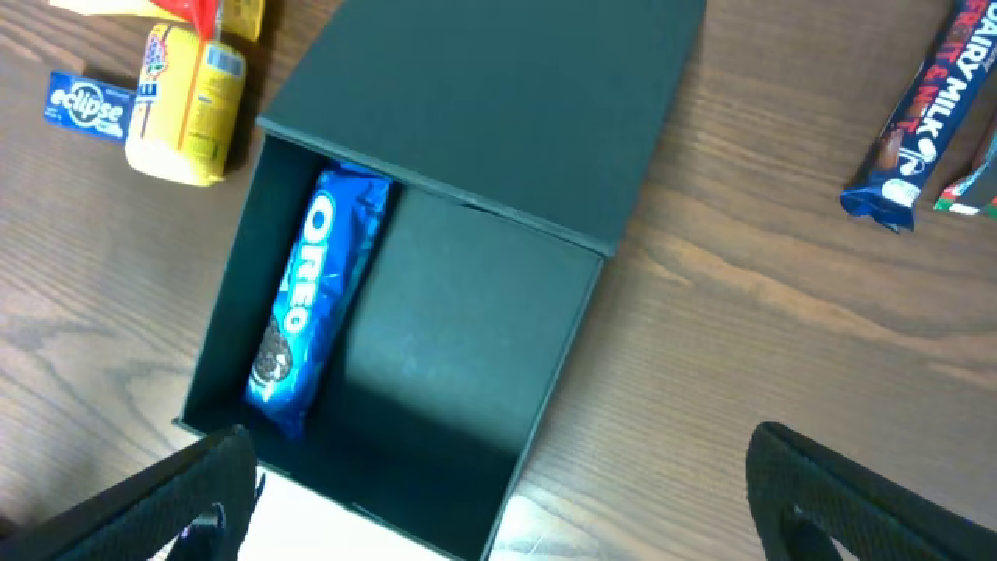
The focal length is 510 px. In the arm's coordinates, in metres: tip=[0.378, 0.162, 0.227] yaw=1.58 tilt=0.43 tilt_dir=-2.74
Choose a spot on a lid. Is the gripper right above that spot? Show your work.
Lid: pixel (493, 98)
Spot straight below the gripper: (560, 322)
Gap right in the image ≈ -0.035 m
Gap up in the image ≈ 0.127 m
Image right, in the arm's axes = (cos(yaw), sin(yaw)) = (cos(1.58), sin(1.58)) = (-0.009, 1.000)
Image up, in the arm's axes = (-sin(yaw), cos(yaw)) = (-1.000, -0.009)
Move = gap right * image right + gap up * image up = -0.035 * (-0.009, 1.000) + 0.127 * (-1.000, -0.009) = (-0.127, -0.036) m
Goal = tip + move = (0.378, 0.162) + (-0.127, -0.036) = (0.251, 0.126) m
Length of the move = sqrt((-0.127)^2 + (-0.036)^2) = 0.132 m
Lined up (within 0.02 m)? 0.132 >= 0.02, so no
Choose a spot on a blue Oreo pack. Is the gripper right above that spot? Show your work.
Blue Oreo pack: pixel (88, 106)
Spot straight below the gripper: (560, 322)
Gap right in the image ≈ -0.335 m
Gap up in the image ≈ 0.148 m
Image right, in the arm's axes = (cos(yaw), sin(yaw)) = (cos(1.58), sin(1.58)) = (-0.009, 1.000)
Image up, in the arm's axes = (-sin(yaw), cos(yaw)) = (-1.000, -0.009)
Move = gap right * image right + gap up * image up = -0.335 * (-0.009, 1.000) + 0.148 * (-1.000, -0.009) = (-0.145, -0.336) m
Goal = tip + move = (0.378, 0.162) + (-0.145, -0.336) = (0.233, -0.174) m
Length of the move = sqrt((-0.145)^2 + (-0.336)^2) = 0.366 m
Lined up (within 0.02 m)? 0.366 >= 0.02, so no
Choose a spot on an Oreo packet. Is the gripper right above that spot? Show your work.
Oreo packet: pixel (331, 251)
Spot straight below the gripper: (560, 322)
Gap right in the image ≈ -0.139 m
Gap up in the image ≈ 0.044 m
Image right, in the arm's axes = (cos(yaw), sin(yaw)) = (cos(1.58), sin(1.58)) = (-0.009, 1.000)
Image up, in the arm's axes = (-sin(yaw), cos(yaw)) = (-1.000, -0.009)
Move = gap right * image right + gap up * image up = -0.139 * (-0.009, 1.000) + 0.044 * (-1.000, -0.009) = (-0.043, -0.139) m
Goal = tip + move = (0.378, 0.162) + (-0.043, -0.139) = (0.335, 0.023) m
Length of the move = sqrt((-0.043)^2 + (-0.139)^2) = 0.145 m
Lined up (within 0.02 m)? 0.145 >= 0.02, so no
